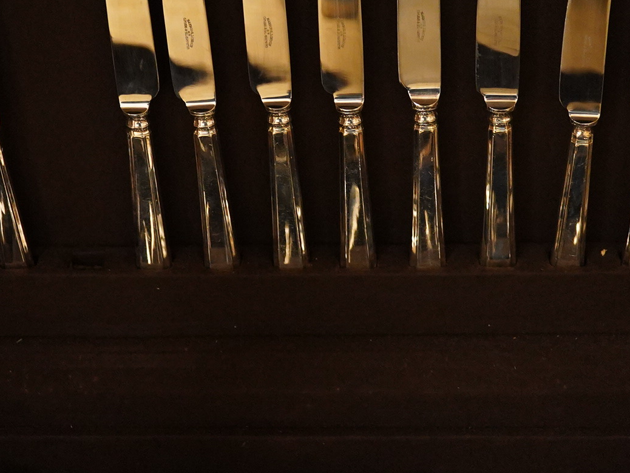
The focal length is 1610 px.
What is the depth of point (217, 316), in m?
0.931
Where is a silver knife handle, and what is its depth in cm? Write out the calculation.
Position in the image: (285, 192)
Endpoints: (278, 110), (291, 268)
Size in pixels = √((291 − 278)² + (268 − 110)²) = 159 px
Actual size ≈ 8.9 cm
Distance from the camera = focal length × actual size / size in pixels = 1610 × 8.9 / 159 = 90.1 cm
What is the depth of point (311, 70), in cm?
88.8
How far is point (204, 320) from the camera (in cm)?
93.4
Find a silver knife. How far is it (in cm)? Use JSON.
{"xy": [421, 62], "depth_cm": 86.7}
